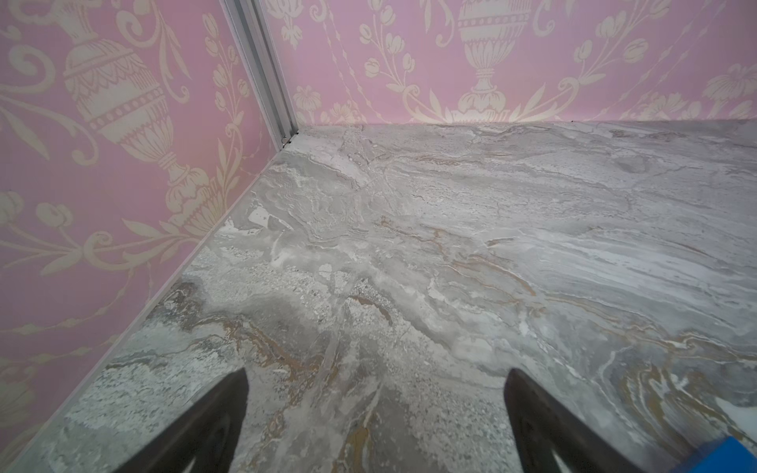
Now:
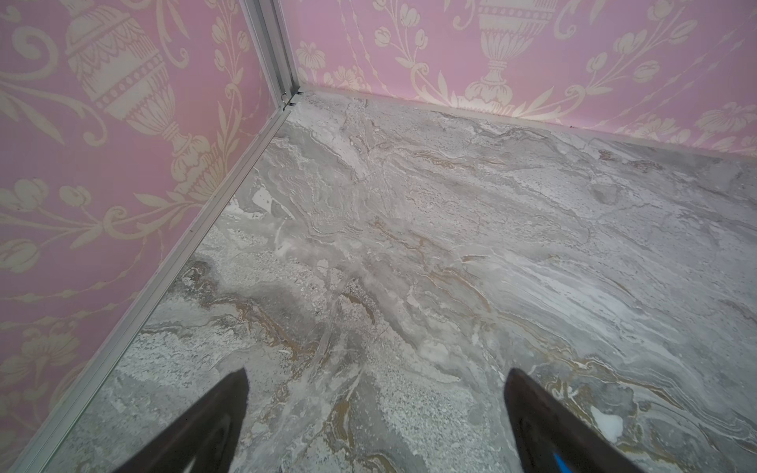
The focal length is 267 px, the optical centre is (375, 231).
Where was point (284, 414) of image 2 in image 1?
[278, 456]
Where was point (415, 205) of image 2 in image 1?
[423, 201]
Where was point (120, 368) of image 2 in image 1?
[70, 415]
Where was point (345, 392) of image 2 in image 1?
[361, 416]
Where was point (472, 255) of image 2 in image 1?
[497, 239]
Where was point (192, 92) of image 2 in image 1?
[192, 127]
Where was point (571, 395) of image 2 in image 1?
[680, 386]
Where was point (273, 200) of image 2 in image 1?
[270, 216]
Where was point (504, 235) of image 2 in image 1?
[530, 215]
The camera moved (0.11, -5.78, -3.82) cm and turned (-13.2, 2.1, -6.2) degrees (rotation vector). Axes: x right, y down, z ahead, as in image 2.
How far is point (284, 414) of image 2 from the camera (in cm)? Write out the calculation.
In image 1: (278, 456)
Lens distortion: small, but non-square pixels can throw off triangulation
Depth by eye: about 19.9 cm
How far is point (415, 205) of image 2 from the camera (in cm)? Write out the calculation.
In image 1: (423, 201)
Lens distortion: small
Without the rotation = (423, 201) rotated by (13.2, -2.1, 6.2) degrees = (422, 142)
Parallax in y = 142 - 205 = -63 px
Pixels from centre = 142 - 231 = -89 px
Depth = (focal length * move down - pixels from centre * move ahead) / parallax = (267 * (-5.78) - (-89) * (-3.82)) / (-63) = (-1543.26 - 339.98) / (-63) = -1883.24 / (-63) = 29.9 cm
